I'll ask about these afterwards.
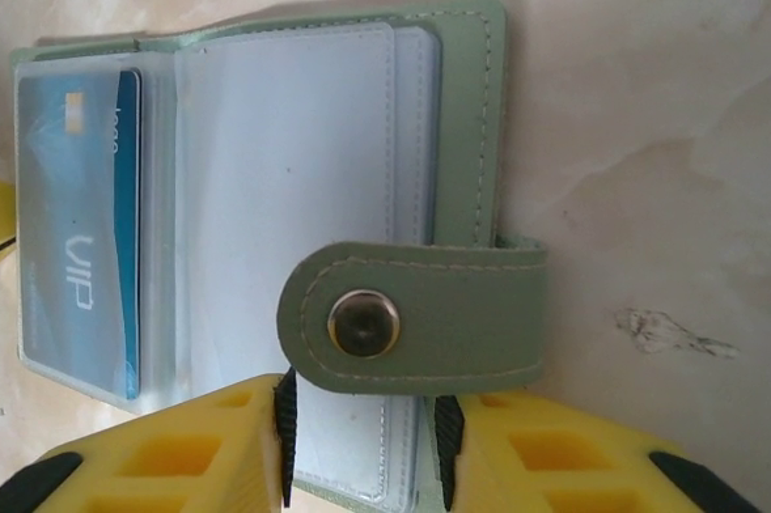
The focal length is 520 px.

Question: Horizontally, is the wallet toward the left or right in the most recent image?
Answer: left

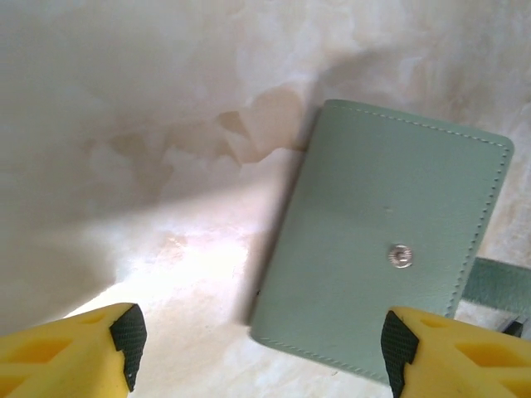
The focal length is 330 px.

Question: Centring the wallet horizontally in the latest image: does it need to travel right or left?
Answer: left

